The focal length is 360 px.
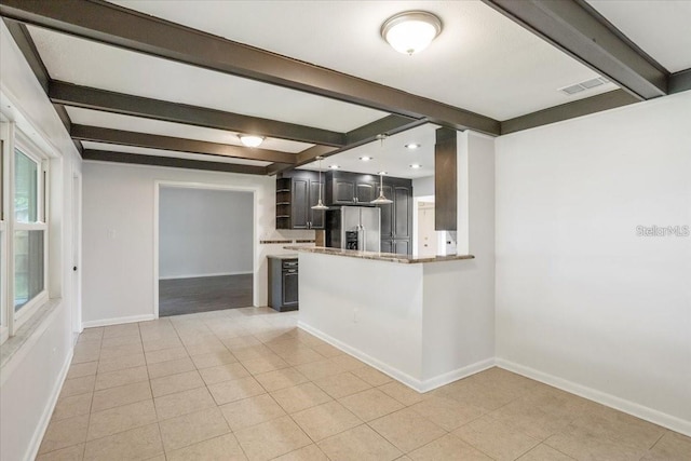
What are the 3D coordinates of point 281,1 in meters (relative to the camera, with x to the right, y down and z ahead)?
(-0.30, -1.07, 1.69)

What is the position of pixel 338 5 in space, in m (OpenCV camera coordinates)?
(-0.03, -1.07, 1.73)

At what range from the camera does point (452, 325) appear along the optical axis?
3.35 m

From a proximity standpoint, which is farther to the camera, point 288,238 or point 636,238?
point 288,238

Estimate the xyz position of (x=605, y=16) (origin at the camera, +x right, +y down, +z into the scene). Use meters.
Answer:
(1.32, -1.09, 1.84)

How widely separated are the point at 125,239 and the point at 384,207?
4417 mm

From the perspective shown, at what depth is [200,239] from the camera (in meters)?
10.2

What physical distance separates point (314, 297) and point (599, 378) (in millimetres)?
3104

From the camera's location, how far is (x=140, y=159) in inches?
208

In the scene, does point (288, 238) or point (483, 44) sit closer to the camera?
point (483, 44)

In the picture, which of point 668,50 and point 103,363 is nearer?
point 668,50

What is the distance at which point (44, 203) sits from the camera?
3.16 metres

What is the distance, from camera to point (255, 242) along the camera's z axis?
21.1 feet

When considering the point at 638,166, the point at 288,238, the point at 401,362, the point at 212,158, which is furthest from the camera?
the point at 288,238

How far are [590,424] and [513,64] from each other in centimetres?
258

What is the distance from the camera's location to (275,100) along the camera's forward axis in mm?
3129

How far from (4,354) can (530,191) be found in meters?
3.92

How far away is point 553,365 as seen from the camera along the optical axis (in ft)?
10.6

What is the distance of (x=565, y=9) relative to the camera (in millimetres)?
1655

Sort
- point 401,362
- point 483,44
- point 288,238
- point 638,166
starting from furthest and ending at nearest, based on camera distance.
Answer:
point 288,238
point 401,362
point 638,166
point 483,44

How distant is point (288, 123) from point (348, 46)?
1765 mm

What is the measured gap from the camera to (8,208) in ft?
6.57

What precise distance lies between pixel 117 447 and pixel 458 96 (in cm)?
351
